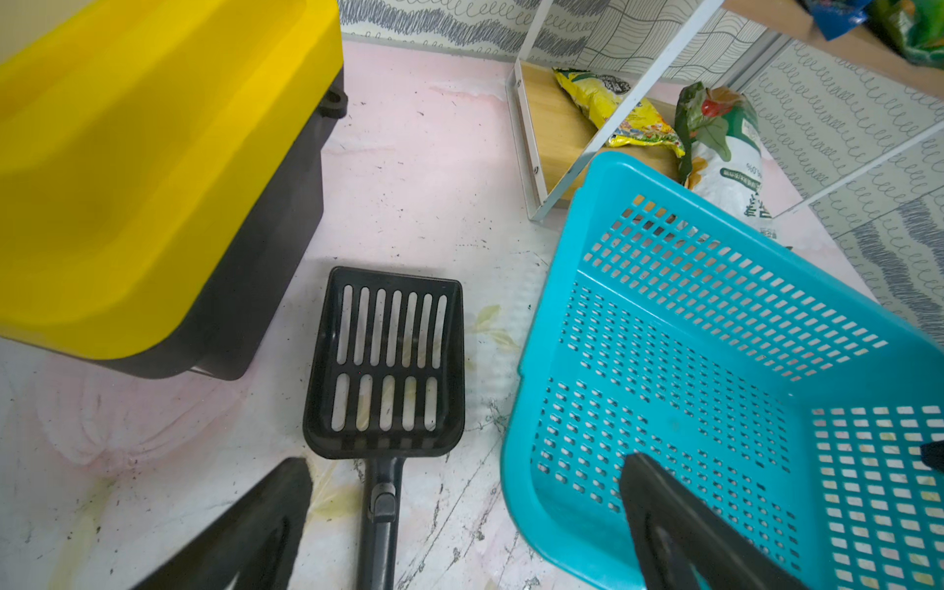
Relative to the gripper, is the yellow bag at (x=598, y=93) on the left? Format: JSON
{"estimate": false}
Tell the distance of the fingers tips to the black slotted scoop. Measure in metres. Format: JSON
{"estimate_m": 0.154}
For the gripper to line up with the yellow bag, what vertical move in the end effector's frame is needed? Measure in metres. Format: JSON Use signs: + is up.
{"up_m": 0.103}
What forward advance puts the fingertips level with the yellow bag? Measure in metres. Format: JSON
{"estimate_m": 0.350}
